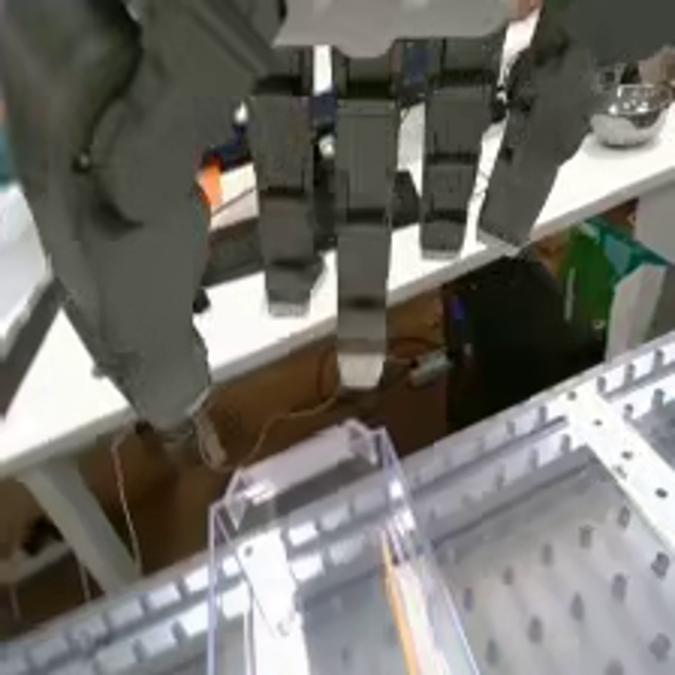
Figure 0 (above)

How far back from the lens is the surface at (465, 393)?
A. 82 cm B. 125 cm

B

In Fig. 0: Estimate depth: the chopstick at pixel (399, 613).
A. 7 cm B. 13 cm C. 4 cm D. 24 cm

D

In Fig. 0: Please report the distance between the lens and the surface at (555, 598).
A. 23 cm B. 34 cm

A

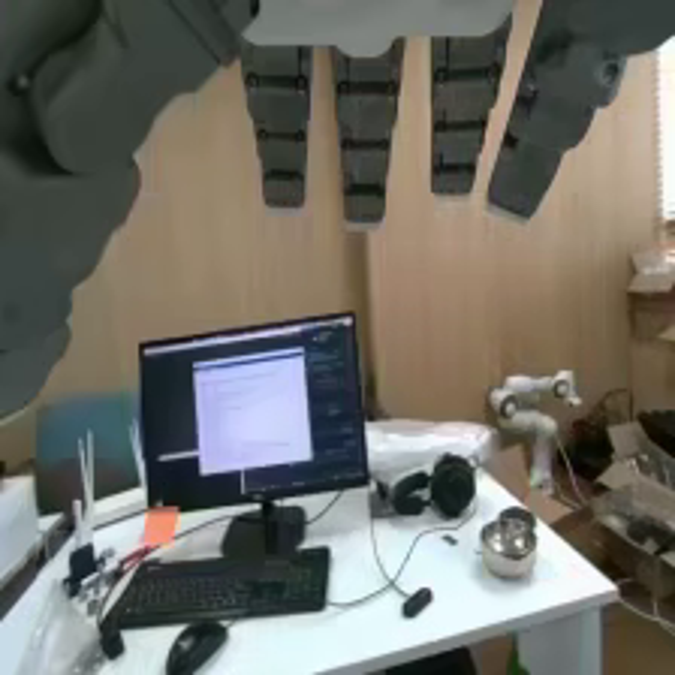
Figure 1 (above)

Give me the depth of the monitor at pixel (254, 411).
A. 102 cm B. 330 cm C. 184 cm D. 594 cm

A

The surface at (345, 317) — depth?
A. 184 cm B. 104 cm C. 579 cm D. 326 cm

B

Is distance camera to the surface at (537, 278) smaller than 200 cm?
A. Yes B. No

B

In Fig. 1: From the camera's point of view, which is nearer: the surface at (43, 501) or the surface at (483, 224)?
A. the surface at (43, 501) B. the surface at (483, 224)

A

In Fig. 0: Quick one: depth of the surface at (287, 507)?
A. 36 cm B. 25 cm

B

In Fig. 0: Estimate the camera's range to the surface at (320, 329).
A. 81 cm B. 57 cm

B

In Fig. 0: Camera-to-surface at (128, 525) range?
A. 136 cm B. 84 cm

A

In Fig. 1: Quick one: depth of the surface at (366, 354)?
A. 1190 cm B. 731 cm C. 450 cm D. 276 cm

D

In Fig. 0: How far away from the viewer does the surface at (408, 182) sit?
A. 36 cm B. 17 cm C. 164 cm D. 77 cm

D

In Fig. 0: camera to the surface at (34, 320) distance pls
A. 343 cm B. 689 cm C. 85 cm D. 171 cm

C

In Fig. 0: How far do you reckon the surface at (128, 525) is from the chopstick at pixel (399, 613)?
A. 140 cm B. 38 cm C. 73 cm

A

